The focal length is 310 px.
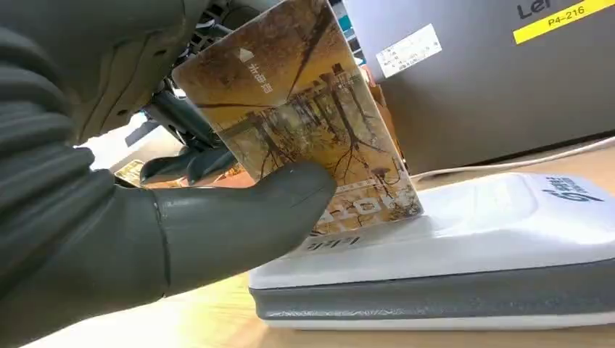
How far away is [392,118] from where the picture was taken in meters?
0.360

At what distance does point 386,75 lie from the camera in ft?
1.143
